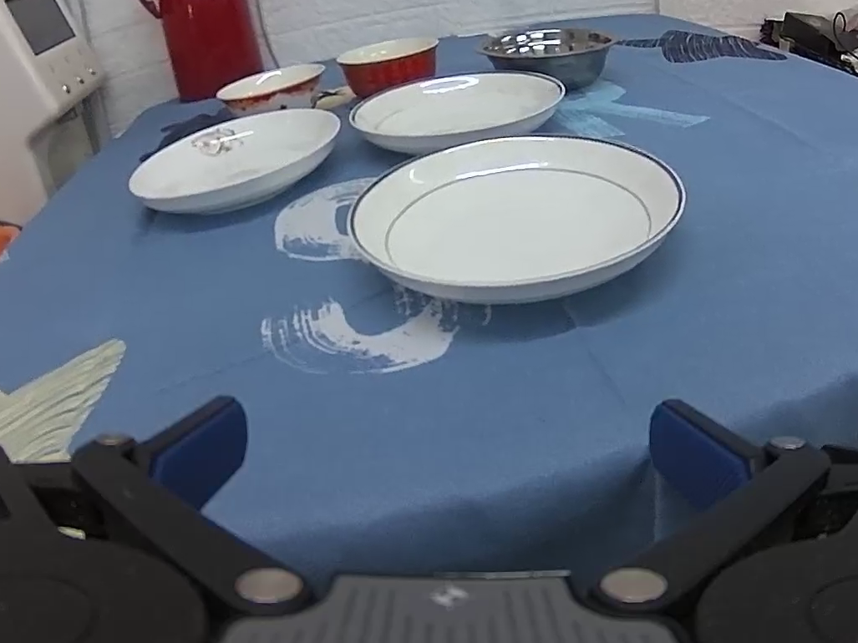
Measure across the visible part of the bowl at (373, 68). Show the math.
Real size ≈ 9.5 cm
Opposite edges: (345, 77), (435, 49)
Apparent size = √((435 − 345)² + (77 − 49)²) = 94 px
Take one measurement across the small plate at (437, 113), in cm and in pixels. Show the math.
Real size ≈ 17.6 cm
Opposite edges: (357, 130), (564, 89)
Apparent size = √((564 − 357)² + (130 − 89)²) = 211 px
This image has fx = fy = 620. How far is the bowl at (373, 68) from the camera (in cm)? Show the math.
Depth = focal length × real size ÷ apparent size = 620 × 9.5 ÷ 94 = 62.7 cm
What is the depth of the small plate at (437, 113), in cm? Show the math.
Depth = focal length × real size ÷ apparent size = 620 × 17.6 ÷ 211 = 51.7 cm
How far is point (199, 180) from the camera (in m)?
0.501
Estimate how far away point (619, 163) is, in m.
0.367
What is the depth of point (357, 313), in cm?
30.6
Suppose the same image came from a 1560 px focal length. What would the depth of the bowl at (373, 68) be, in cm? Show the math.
Depth = focal length × real size ÷ apparent size = 1560 × 9.5 ÷ 94 = 157.7 cm
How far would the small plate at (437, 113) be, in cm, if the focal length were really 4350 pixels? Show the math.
Depth = focal length × real size ÷ apparent size = 4350 × 17.6 ÷ 211 = 362.8 cm
